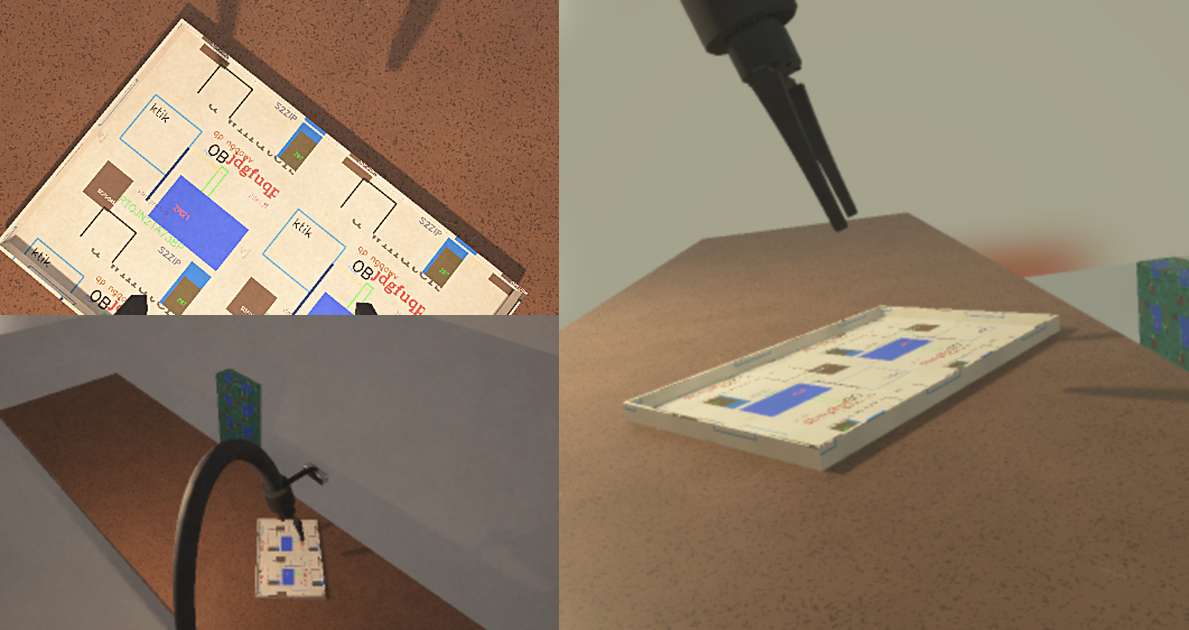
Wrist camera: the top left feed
[request] What's the length of the vector from pixel x=372, y=37 to the tray at x=246, y=228 (meters)? Return JSON.
[reply] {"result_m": 0.150}
[request] What's the straight distance from pixel x=312, y=105 over to pixel x=420, y=144 (meters)? Return JSON.
[reply] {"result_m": 0.075}
[request] how far is pixel x=149, y=239 from pixel x=488, y=177 in real life
I need it in meters. Return JSON.
[reply] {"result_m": 0.222}
[request] How far back from the lens is pixel x=445, y=228 (meters)? Return JSON.
[reply] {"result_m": 0.262}
[request] How far off is pixel x=420, y=144 from whoever took this picture (meters)? Return JSON.
[reply] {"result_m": 0.278}
